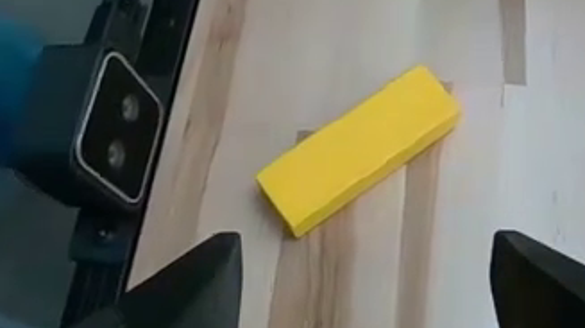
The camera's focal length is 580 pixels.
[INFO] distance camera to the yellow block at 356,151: 0.206 meters
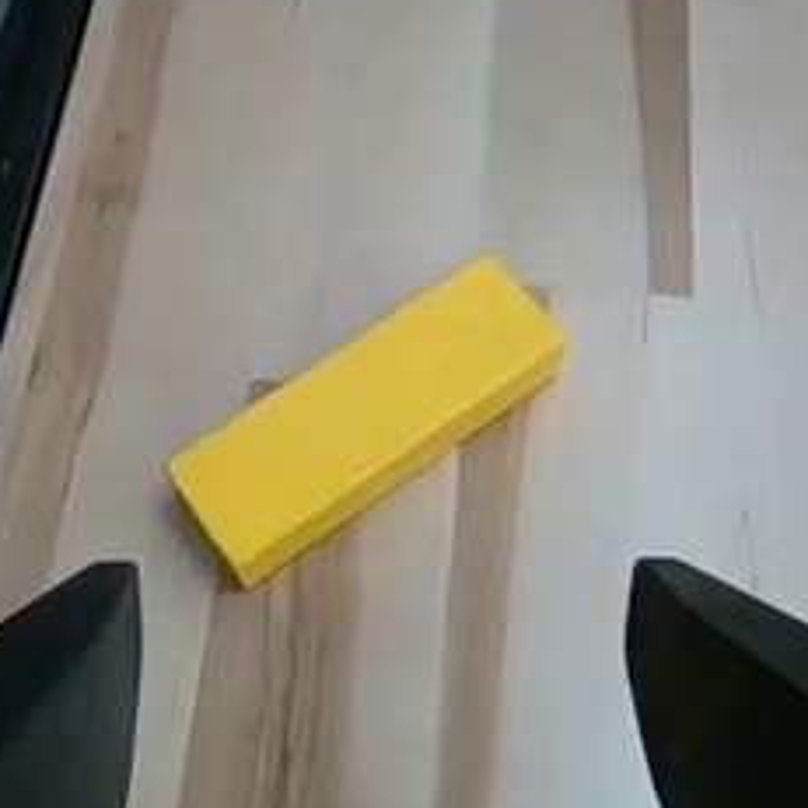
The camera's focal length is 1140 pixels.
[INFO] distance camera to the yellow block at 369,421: 0.208 meters
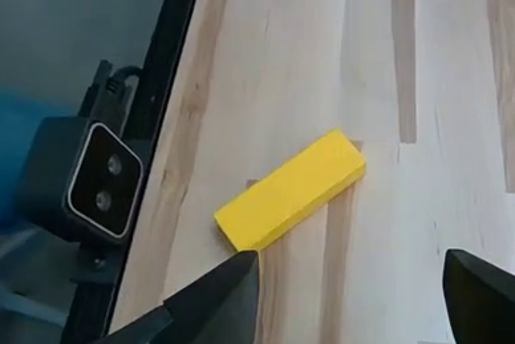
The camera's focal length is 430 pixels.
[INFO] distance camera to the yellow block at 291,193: 0.205 meters
